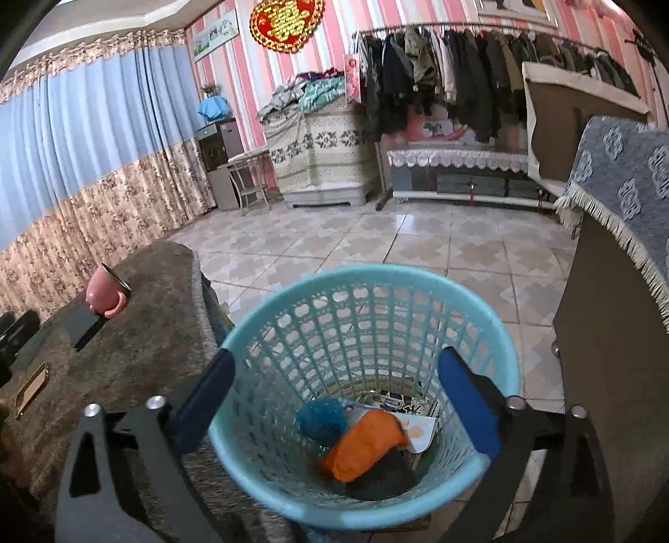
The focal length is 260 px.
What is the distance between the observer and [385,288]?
28.8 cm

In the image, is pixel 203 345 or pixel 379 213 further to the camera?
pixel 379 213

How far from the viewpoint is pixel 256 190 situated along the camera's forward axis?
253.8cm

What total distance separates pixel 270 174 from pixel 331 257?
158.0cm

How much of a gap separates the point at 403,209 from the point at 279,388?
5.531 ft

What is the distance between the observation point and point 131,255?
476 mm

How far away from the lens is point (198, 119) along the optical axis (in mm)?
2387

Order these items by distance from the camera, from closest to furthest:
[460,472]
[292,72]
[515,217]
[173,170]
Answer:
1. [460,472]
2. [515,217]
3. [292,72]
4. [173,170]

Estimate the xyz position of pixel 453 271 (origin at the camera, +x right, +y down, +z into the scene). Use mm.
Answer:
(525, -1, 1067)

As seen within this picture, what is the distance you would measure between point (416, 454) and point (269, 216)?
2.161 m

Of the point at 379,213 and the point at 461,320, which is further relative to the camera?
the point at 379,213

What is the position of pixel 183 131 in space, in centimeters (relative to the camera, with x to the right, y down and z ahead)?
(-171.2, -160.4, 226.9)

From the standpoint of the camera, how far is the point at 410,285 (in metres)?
0.271

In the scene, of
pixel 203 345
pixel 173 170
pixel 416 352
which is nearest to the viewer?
pixel 203 345

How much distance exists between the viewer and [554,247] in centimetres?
104.0

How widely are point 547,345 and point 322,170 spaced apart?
180.0 centimetres

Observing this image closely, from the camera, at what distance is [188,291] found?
1.180ft

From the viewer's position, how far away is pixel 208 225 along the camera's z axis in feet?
8.030

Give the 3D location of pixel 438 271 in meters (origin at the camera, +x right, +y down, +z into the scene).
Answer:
(0.459, -0.001, 1.091)

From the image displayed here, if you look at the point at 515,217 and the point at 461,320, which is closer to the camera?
the point at 461,320

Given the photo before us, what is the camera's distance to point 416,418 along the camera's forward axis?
0.287 m

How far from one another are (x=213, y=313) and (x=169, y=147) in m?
2.800

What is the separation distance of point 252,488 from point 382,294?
0.241 metres
